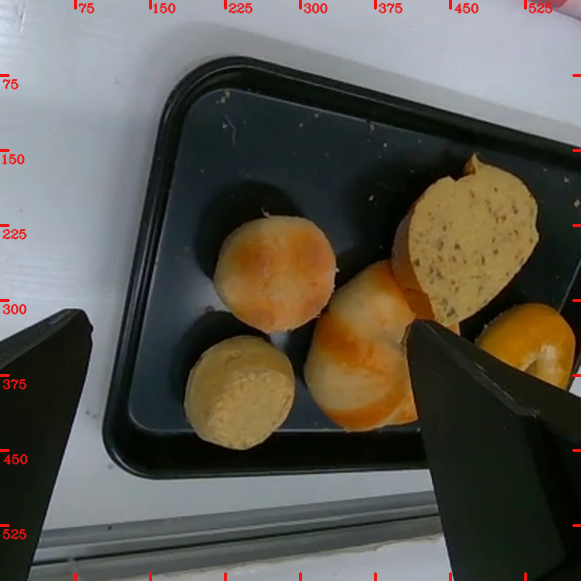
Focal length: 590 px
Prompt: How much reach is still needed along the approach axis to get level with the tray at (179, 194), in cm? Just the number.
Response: 13.8

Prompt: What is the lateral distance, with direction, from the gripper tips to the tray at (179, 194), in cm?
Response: left by 4.2

